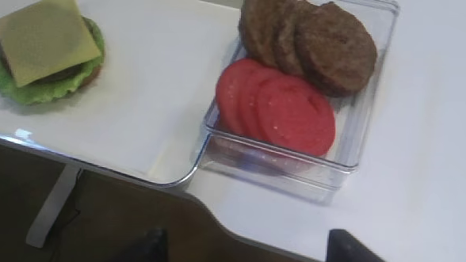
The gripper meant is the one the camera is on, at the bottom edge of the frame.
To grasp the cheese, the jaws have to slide left.
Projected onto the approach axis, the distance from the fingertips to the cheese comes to 302 millimeters.
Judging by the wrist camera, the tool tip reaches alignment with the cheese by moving up.
